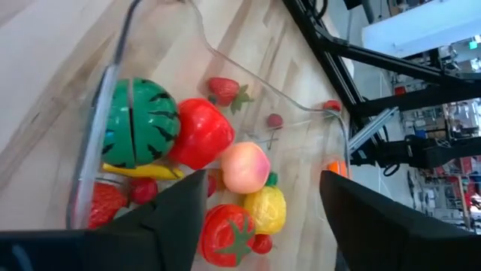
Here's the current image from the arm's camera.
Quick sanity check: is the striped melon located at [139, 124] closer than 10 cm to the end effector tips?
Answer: Yes.
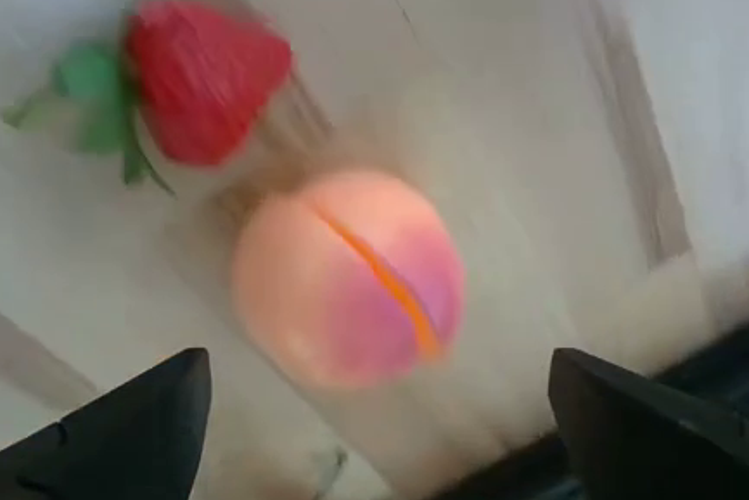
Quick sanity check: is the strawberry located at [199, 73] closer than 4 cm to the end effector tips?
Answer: No.
